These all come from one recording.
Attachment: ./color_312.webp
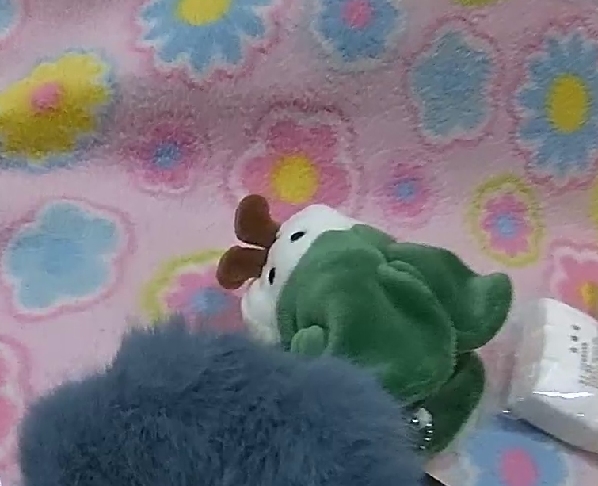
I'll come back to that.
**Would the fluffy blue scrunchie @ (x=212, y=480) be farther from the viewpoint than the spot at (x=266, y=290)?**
no

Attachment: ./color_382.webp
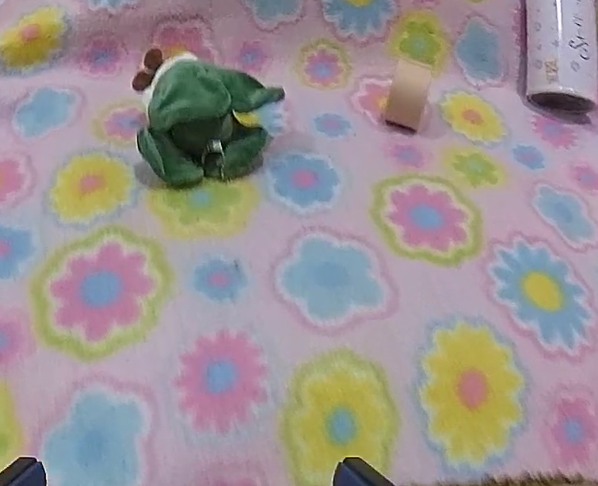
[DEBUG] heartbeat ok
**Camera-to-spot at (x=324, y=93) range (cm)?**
44.1 cm

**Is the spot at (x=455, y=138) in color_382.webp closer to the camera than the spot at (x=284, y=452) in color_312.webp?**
no

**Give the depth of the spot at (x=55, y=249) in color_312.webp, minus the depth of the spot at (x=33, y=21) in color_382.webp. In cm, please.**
-18.3 cm

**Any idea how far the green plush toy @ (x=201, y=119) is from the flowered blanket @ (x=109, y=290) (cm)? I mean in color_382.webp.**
11.3 cm

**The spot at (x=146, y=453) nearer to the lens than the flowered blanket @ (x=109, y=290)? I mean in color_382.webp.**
yes

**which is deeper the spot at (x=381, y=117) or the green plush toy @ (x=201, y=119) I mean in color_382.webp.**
the spot at (x=381, y=117)

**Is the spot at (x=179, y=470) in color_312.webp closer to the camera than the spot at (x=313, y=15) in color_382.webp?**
yes

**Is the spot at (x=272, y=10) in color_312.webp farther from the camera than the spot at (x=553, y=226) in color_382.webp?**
no

